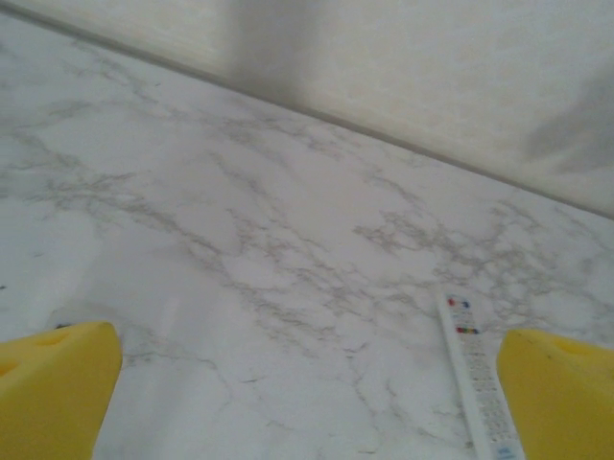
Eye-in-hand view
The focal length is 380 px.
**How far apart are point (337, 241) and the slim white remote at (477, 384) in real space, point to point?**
8.4 inches

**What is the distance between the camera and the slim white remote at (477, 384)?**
15.4 inches

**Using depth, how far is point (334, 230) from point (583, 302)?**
16.0 inches

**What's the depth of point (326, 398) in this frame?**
14.1 inches

